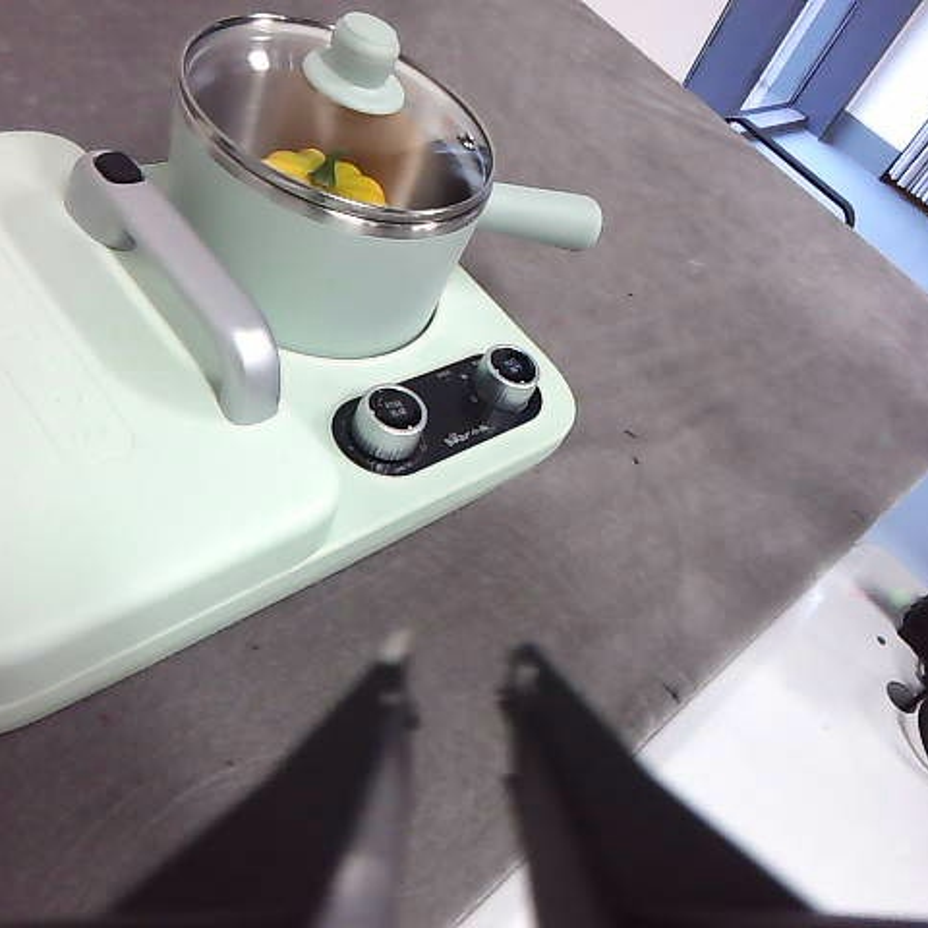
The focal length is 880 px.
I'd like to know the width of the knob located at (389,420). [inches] around 1.2in
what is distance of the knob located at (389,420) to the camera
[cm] around 41.1cm
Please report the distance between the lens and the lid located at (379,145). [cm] around 41.8cm
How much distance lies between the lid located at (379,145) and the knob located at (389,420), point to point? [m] around 0.131m
